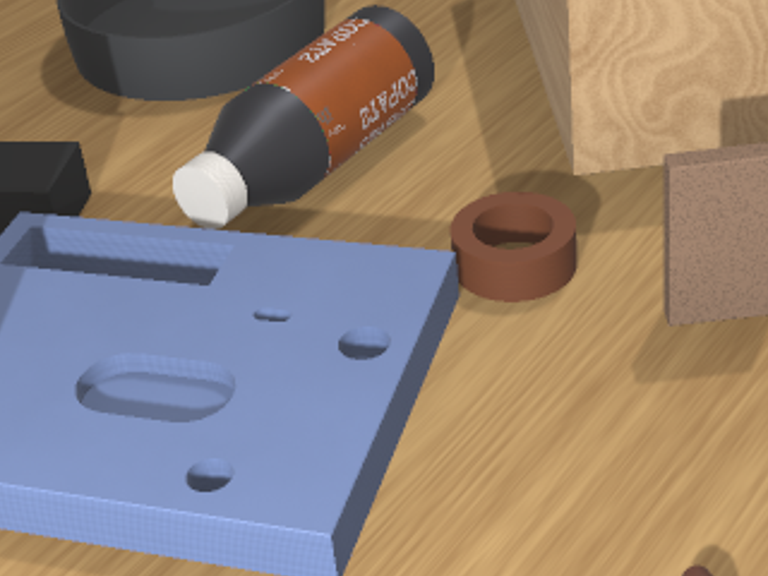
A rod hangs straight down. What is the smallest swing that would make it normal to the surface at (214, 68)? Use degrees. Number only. 86
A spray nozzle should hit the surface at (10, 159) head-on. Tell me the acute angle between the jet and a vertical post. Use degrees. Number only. 0
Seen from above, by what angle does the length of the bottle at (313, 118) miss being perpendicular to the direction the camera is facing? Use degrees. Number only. 55
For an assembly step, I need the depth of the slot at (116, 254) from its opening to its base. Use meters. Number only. 0.018
